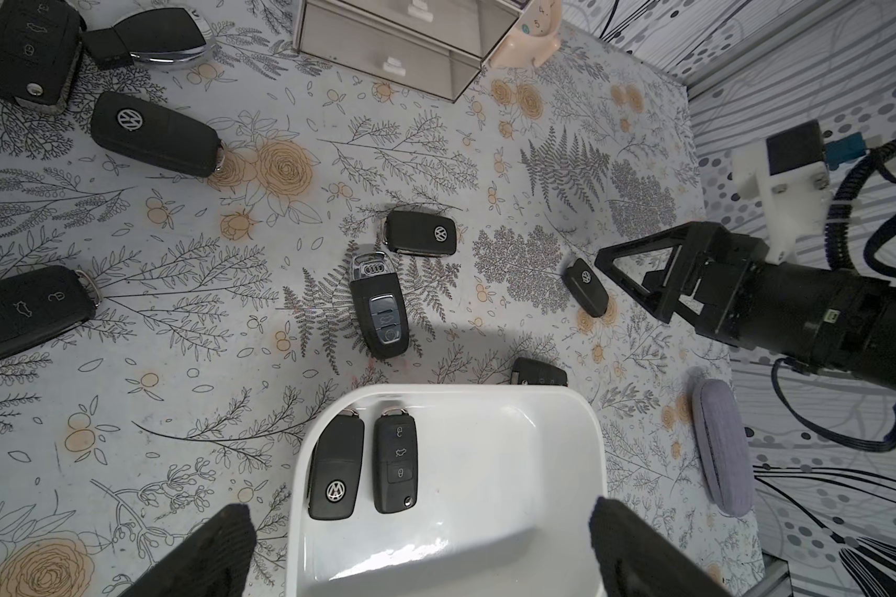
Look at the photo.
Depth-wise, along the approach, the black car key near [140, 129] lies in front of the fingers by 18 cm.
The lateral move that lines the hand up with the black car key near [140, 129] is 17 cm left.
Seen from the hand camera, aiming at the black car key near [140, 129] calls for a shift up.
